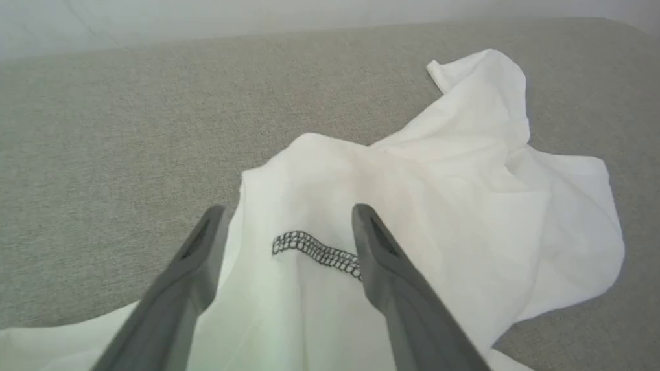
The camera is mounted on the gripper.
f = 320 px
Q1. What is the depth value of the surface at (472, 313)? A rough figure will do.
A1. Roughly 6 in.

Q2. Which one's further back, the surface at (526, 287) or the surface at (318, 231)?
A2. It would be the surface at (526, 287).

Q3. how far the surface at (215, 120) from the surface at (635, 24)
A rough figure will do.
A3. 38 in

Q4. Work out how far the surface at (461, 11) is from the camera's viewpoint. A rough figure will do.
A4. Estimated at 20 in.

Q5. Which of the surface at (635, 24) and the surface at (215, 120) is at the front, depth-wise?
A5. Looks like the surface at (215, 120).

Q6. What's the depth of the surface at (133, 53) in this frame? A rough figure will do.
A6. 10 in or so.

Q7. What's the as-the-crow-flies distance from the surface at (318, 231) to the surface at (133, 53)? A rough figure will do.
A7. Straight line: 9 in.

